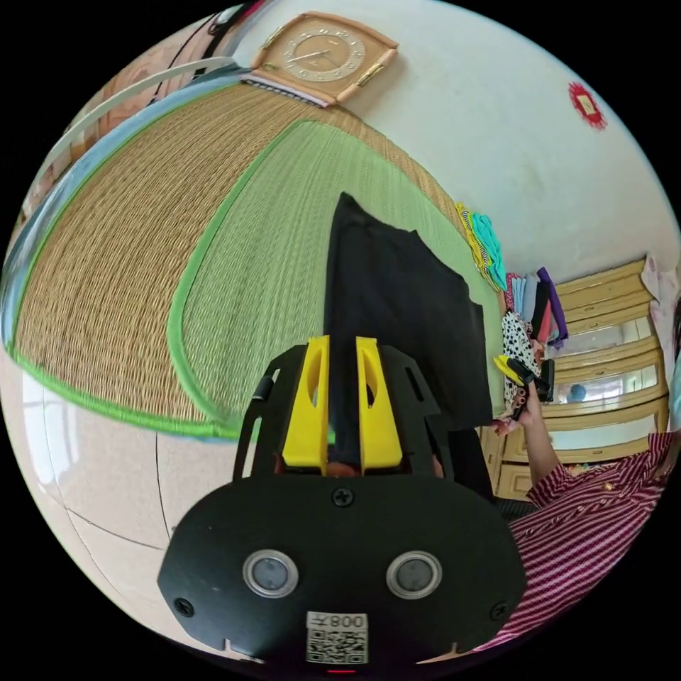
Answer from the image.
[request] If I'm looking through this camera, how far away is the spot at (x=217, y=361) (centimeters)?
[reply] Approximately 16.8 centimeters.
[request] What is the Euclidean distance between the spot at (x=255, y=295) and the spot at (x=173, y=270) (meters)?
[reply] Approximately 0.097 meters.
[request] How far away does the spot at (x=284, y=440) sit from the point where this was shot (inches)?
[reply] Approximately 2.6 inches.
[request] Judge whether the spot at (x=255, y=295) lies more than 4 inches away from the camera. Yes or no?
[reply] Yes.
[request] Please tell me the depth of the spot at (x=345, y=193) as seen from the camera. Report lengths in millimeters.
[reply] Approximately 300 millimeters.
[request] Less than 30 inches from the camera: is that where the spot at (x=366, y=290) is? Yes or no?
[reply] Yes.
